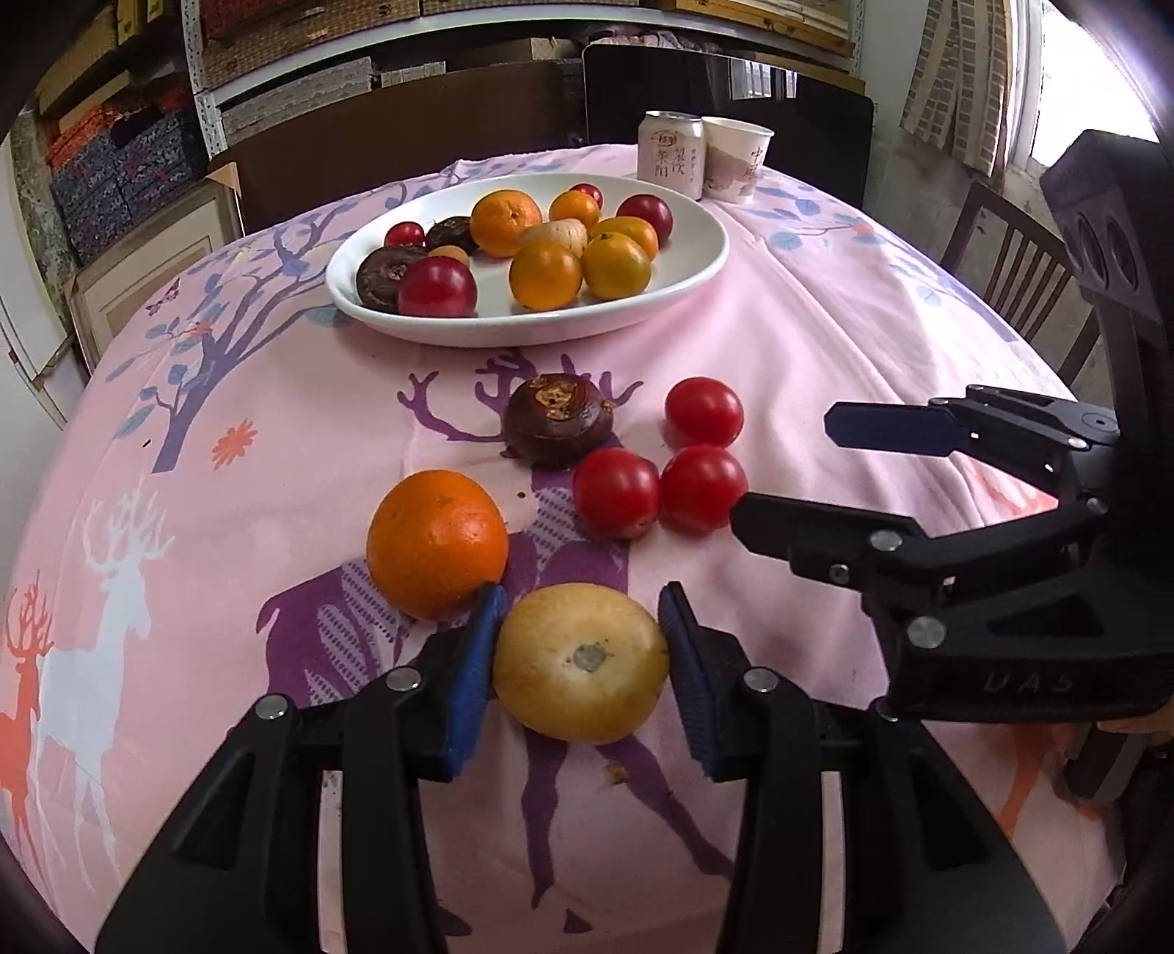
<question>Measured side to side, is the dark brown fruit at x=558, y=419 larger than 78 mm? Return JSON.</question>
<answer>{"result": false}</answer>
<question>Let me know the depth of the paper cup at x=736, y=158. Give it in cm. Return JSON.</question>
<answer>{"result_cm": 32.3}</answer>
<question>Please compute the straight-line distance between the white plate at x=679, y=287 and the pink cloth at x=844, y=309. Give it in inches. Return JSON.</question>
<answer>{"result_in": 5.7}</answer>
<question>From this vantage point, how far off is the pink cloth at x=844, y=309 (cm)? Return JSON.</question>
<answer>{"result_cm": 24.7}</answer>
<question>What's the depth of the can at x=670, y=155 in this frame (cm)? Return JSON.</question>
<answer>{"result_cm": 31.8}</answer>
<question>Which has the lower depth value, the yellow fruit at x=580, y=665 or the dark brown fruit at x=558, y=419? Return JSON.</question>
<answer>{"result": "yellow fruit"}</answer>
